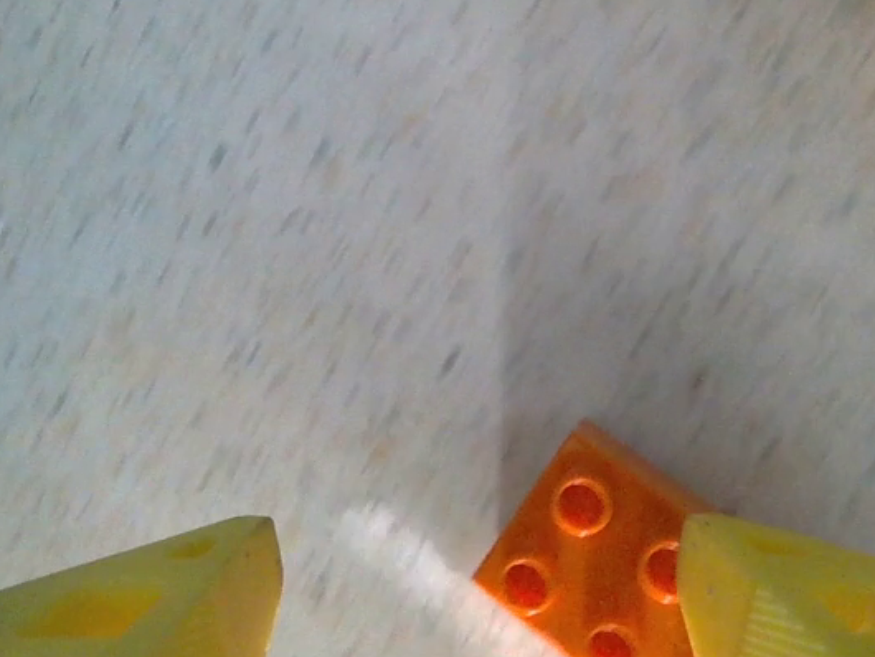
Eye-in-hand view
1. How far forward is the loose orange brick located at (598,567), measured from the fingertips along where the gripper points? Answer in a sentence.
Measured along the approach axis, the fingertips are short of the loose orange brick located at (598,567) by 0.006 m.
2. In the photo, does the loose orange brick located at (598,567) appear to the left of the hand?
No.
